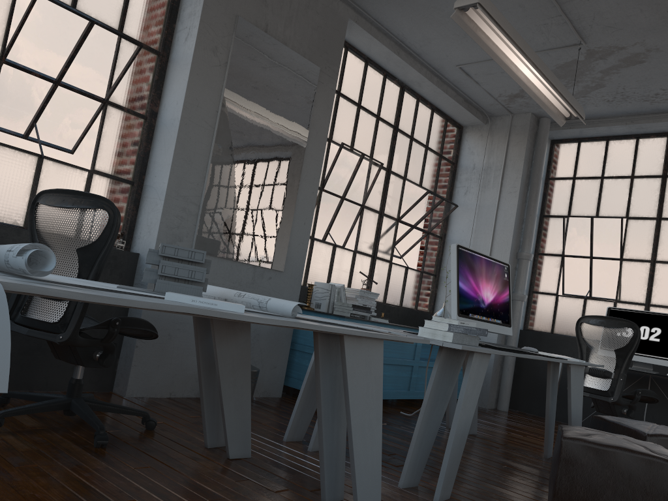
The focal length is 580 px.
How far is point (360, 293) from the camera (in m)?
5.22
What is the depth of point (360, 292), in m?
5.21
